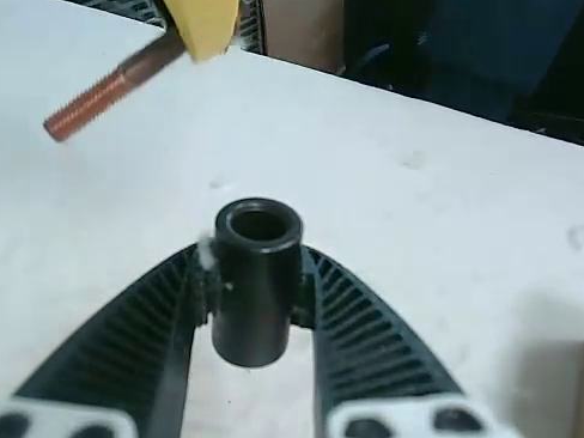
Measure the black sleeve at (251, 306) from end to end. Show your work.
Real span ~ 4.3 cm
Edges: (251, 198), (251, 367)
Span in the image = 367 - 198 = 169 px
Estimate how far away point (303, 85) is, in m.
0.49
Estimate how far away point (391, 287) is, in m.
0.29
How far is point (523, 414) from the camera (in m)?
0.23
